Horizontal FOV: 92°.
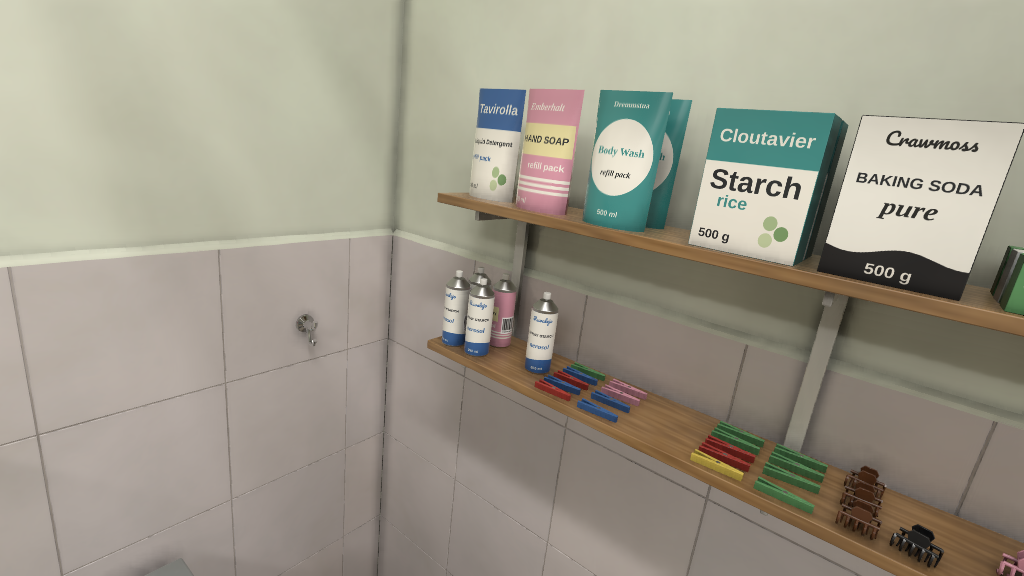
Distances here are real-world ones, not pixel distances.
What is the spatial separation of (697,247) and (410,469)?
110.6 cm

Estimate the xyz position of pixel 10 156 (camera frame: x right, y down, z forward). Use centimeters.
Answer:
(-74.9, -19.7, 74.5)

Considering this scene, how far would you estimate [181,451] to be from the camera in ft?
3.419

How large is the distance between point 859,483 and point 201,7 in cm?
127.2

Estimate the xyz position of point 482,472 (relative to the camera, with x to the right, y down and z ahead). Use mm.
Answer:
(-74, 460, 1244)

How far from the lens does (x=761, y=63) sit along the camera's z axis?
2.436 feet

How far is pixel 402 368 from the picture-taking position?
1.387m

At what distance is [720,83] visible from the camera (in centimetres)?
78.2

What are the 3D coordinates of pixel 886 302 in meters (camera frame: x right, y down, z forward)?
(0.402, 0.016, 0.535)

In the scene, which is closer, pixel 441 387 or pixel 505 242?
pixel 505 242

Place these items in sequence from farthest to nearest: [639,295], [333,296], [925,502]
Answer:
[333,296], [639,295], [925,502]

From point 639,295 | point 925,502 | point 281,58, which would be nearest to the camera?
point 925,502

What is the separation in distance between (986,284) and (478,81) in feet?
3.028

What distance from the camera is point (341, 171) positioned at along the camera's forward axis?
1.174 m

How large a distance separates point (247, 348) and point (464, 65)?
0.785 meters

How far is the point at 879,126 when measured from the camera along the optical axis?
0.529 metres

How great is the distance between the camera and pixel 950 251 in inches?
20.05

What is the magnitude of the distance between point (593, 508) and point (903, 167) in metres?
0.823

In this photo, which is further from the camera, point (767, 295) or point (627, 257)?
point (627, 257)

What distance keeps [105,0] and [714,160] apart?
952mm

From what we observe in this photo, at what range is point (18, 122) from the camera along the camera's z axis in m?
0.743

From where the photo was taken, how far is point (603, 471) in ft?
3.332
